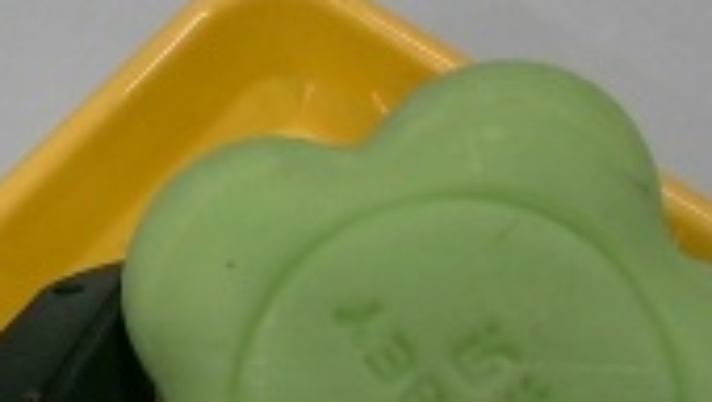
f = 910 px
Where along the depth axis is the yellow soap dish at (110, 148), counting from the camera? Reply in plain English. If something is missing from the image, reply "can't see it".
The distance from the camera to the yellow soap dish at (110, 148) is 16 centimetres.
Tell me the distance from the camera to pixel (387, 391). Reply in plain English.
Pixel (387, 391) sits 7 centimetres from the camera.
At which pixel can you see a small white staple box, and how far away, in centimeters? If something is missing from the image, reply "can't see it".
can't see it
